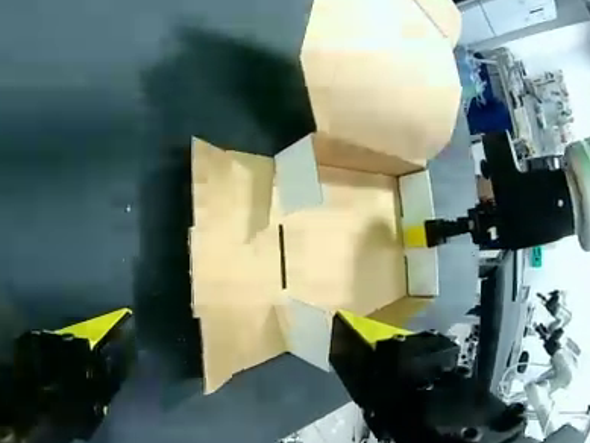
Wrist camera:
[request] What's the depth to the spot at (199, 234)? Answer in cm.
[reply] roughly 16.6 cm
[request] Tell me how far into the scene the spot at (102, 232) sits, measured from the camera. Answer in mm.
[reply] roughly 137 mm
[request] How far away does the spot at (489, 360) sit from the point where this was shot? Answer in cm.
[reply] roughly 107.9 cm
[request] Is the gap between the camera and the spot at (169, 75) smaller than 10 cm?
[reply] nope
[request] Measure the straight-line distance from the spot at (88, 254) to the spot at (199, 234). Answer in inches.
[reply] roughly 2.4 in
